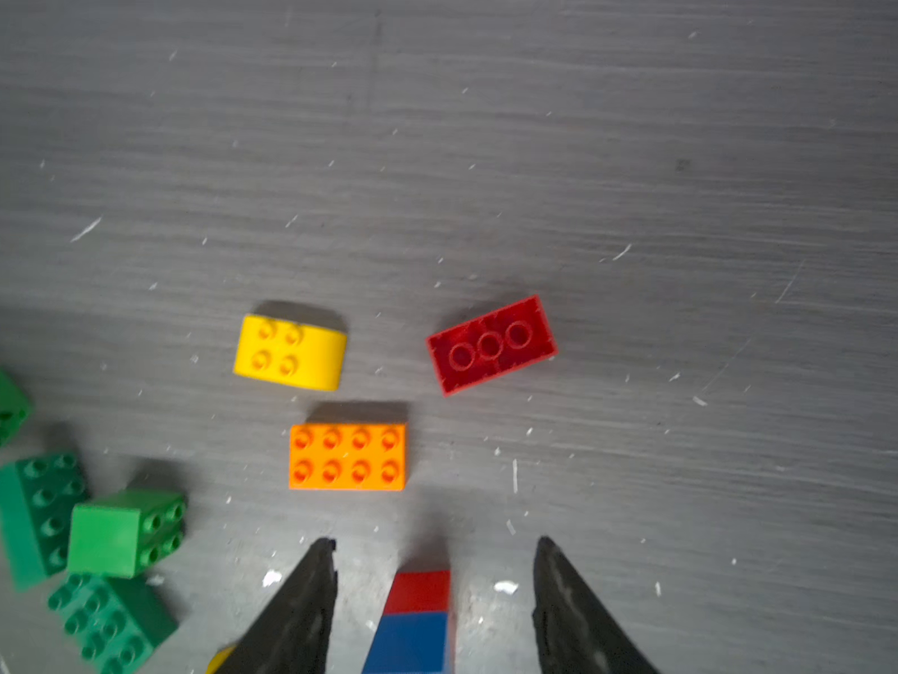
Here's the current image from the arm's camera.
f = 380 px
Query: By how much should the gripper move forward to bring its tips level with the orange brick at pixel 341,455? (in centimeters) Just the number.
Result: 9.0
Query: By how much should the gripper move forward to bring its tips level with the blue brick at pixel 408,649? (in centimeters) Just the number.
Result: 2.1
Query: By how much should the gripper move forward to bring its tips level with the red plastic brick at pixel 505,340? (in centimeters) Just the number.
Result: 11.3
Query: To get my fingers lined up with the red plastic brick at pixel 505,340, which way and how far do I move sideways? (in centimeters) Just the number. Positive means right.
Result: 3.3
Query: Exercise: find the lateral displacement from the fingertips to the blue brick at pixel 408,649. (in centimeters) Just the number. Use signs: + is right.
Result: -1.3
